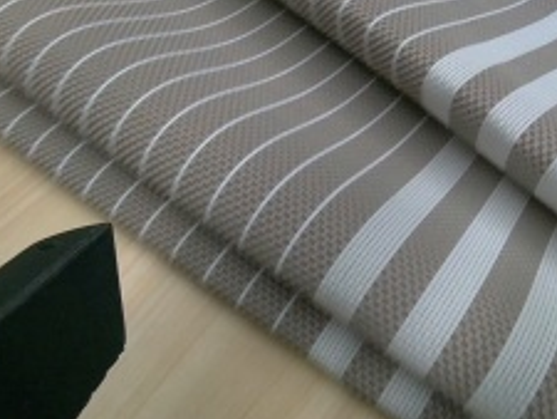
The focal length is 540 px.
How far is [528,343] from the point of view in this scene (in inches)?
5.02

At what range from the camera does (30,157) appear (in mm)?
190

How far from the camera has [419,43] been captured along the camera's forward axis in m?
0.18

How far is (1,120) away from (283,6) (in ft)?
0.38

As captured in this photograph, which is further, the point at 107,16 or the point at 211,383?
the point at 107,16

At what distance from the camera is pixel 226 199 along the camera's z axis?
154 millimetres

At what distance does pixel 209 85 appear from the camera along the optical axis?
17.9cm

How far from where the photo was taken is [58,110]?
0.583ft

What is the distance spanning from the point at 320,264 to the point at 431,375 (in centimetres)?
4.0

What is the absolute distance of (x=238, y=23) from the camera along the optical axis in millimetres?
216

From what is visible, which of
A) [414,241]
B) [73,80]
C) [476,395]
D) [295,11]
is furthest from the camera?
[295,11]

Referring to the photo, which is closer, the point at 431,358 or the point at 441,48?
the point at 431,358

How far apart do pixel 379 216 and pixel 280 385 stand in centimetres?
5.6

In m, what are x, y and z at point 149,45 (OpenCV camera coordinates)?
(-0.043, -0.056, 0.187)

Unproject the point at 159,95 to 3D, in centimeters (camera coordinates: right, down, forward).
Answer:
(-3.6, -3.5, 17.0)

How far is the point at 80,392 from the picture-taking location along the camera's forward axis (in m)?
0.08

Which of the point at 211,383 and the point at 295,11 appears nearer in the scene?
the point at 211,383

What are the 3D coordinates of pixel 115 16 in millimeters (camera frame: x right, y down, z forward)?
(-57, -68, 196)

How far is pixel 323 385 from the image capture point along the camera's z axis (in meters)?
0.15

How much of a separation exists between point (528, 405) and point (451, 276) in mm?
36

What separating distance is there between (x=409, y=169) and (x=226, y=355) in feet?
0.27

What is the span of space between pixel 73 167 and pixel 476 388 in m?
0.14

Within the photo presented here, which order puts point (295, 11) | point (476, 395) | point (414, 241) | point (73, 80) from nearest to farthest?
1. point (476, 395)
2. point (414, 241)
3. point (73, 80)
4. point (295, 11)
